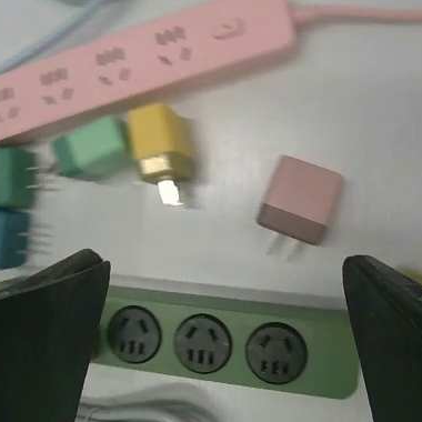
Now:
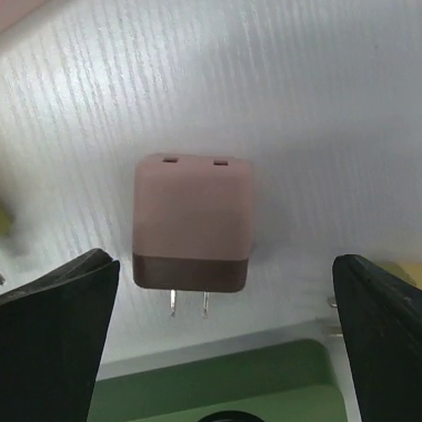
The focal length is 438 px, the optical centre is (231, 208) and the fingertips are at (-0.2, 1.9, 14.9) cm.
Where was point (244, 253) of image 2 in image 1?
[327, 222]
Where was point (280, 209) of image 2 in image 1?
[353, 214]
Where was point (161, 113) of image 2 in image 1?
[299, 139]
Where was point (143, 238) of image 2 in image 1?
[271, 194]
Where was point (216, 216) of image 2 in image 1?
[316, 193]
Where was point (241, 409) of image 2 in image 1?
[294, 326]
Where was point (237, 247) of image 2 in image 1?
[323, 215]
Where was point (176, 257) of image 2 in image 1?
[285, 210]
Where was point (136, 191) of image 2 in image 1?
[275, 168]
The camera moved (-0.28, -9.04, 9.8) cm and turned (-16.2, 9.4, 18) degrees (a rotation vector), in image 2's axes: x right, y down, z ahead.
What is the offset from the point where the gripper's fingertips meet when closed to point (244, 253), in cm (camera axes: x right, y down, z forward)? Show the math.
Same point in image 1: (327, 222)
Lens distortion: small
Corrected for the turn = (327, 222) rotated by (16.2, -9.4, -18) degrees = (237, 79)
Shift in y = 79 − 253 = -174 px
Pixels from centre = 79 − 208 = -129 px
Depth = (focal length × move down − pixels from centre × move ahead) ÷ shift = (438 × (-9.04) − (-129) × 9.8) ÷ (-174) = (-3959.52 − (-1264.2)) ÷ (-174) = -2695.32 ÷ (-174) = 15.5 cm
Right of the camera = (x − centre x) × depth ÷ focal length = (244 − 231) × 15.5 ÷ 438 = 0.5 cm
Down from the camera = (y − centre y) × depth ÷ focal length = (253 − 208) × 15.5 ÷ 438 = 1.6 cm
Offset = (right, down, depth) − fingertips = (0.5, 1.6, 15.5) − (-0.2, 1.9, 14.9) = (0.7, -0.3, 0.6) cm
Between the fingers? maybe
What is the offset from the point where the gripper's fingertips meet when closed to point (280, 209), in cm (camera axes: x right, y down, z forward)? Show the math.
Same point in image 1: (353, 214)
Lens distortion: small
Corrected for the turn = (353, 214) rotated by (16.2, -9.4, -18) degrees = (259, 63)
Shift in y = 63 − 209 = -146 px
Pixels from centre = 63 − 208 = -145 px
Depth = (focal length × move down − pixels from centre × move ahead) ÷ shift = (438 × (-9.04) − (-145) × 9.8) ÷ (-146) = (-3959.52 − (-1421)) ÷ (-146) = -2538.52 ÷ (-146) = 17.4 cm
Right of the camera = (x − centre x) × depth ÷ focal length = (280 − 231) × 17.4 ÷ 438 = 1.9 cm
Down from the camera = (y − centre y) × depth ÷ focal length = (209 − 208) × 17.4 ÷ 438 = 0.0 cm
Offset = (right, down, depth) − fingertips = (1.9, 0.0, 17.4) − (-0.2, 1.9, 14.9) = (2.1, -1.9, 2.5) cm
Between the fingers? no
